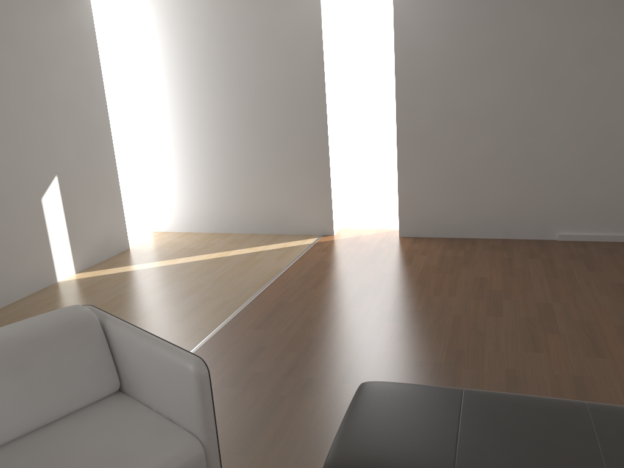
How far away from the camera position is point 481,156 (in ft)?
16.9

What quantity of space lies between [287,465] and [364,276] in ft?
7.77

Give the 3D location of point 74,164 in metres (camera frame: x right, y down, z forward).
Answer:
(-2.22, -0.65, 5.05)

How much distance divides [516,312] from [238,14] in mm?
3966

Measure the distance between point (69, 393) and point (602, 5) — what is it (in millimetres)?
4865

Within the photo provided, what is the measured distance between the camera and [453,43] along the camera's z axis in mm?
4955

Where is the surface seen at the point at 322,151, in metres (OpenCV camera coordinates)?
(0.11, -0.86, 5.61)

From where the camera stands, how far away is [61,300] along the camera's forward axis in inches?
174

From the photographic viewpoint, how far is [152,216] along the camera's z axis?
649 cm

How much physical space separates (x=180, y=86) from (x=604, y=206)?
14.6 feet

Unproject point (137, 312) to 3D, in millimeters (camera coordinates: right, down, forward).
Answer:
(-1304, 589, 4035)

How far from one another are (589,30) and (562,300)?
2429mm

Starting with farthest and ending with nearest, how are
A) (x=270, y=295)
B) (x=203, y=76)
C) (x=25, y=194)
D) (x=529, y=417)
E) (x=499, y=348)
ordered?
(x=203, y=76)
(x=25, y=194)
(x=270, y=295)
(x=499, y=348)
(x=529, y=417)

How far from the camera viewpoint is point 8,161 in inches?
172

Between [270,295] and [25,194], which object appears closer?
[270,295]

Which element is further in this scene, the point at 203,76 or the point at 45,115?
the point at 203,76

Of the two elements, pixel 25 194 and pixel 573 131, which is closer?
pixel 25 194

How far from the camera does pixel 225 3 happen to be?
5.52 metres

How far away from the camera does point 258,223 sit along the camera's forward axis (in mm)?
6071

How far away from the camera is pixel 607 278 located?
13.4 feet

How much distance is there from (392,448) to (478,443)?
0.93 feet

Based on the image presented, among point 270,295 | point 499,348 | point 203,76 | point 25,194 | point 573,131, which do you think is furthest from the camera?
point 203,76

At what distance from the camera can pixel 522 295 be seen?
153 inches
